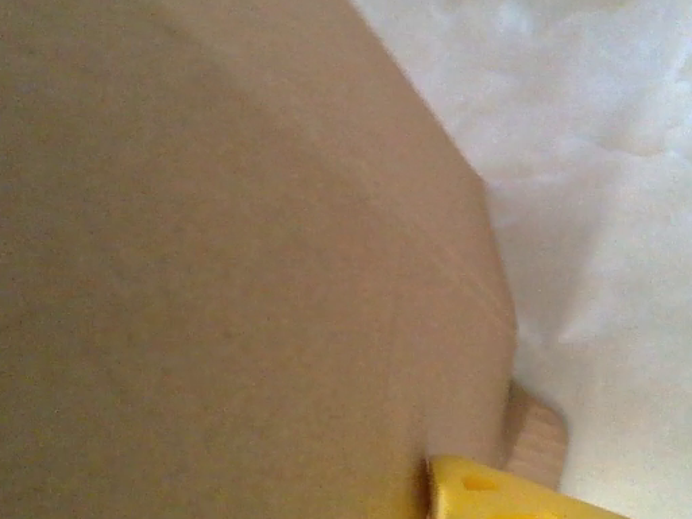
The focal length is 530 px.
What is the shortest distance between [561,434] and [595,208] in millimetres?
64

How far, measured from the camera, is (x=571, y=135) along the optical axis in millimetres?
156

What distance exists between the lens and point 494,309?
0.132 meters

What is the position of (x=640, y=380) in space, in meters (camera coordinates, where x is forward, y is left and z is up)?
(0.130, -0.076, -0.031)

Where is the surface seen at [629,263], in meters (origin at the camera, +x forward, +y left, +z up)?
(0.138, -0.076, -0.001)

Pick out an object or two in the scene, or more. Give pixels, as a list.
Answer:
- cardboard wall (190, 291)

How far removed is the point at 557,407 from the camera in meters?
0.142

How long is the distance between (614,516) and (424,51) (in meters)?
0.174

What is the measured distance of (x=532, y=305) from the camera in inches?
6.00

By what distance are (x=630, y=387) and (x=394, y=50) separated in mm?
148

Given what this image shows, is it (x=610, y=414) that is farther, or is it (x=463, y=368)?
(x=610, y=414)

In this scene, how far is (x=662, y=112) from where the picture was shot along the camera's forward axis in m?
0.141

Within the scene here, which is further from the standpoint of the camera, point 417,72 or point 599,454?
point 417,72

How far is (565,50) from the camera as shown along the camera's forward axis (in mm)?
163

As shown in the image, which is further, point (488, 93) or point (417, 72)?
point (417, 72)

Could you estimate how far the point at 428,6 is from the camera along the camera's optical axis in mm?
203

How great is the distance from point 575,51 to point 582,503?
14.0 cm

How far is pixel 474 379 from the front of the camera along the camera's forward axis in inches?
4.61
